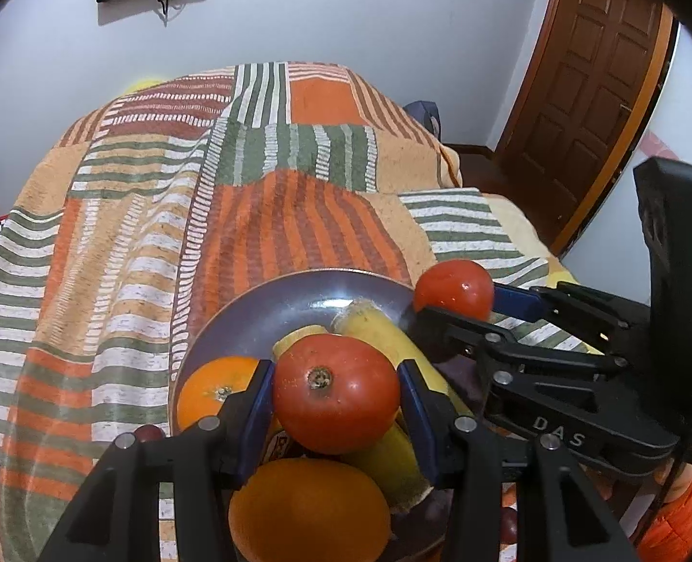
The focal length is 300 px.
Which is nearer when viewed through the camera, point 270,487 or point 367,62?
point 270,487

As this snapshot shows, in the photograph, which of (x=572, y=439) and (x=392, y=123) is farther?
(x=392, y=123)

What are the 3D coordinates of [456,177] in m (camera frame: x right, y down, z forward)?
(0.192, -0.180, 0.467)

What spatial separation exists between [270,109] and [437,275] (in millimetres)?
369

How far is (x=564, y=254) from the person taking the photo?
1080 millimetres

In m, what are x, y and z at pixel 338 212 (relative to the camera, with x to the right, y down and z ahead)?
(-0.007, -0.066, 0.285)

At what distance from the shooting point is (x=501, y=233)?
1.021 ft

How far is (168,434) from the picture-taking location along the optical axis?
0.137 meters

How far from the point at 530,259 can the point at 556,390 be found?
252 mm

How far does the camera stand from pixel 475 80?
1.395 metres

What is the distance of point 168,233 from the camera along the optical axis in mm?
211

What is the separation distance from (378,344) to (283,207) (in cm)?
17.5

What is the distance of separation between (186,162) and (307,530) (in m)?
0.317

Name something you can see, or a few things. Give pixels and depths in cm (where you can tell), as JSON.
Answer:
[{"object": "red tomato", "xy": [335, 392], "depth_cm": 9.2}, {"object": "wooden door", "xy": [594, 101]}, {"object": "striped patchwork blanket", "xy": [193, 197], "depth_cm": 24.5}, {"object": "purple plate", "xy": [261, 318], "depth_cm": 18.9}]

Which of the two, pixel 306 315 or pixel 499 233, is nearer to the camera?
pixel 306 315

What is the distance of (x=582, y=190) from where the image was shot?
1.343 metres

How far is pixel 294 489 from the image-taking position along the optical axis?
85mm

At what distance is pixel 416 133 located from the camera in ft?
1.440
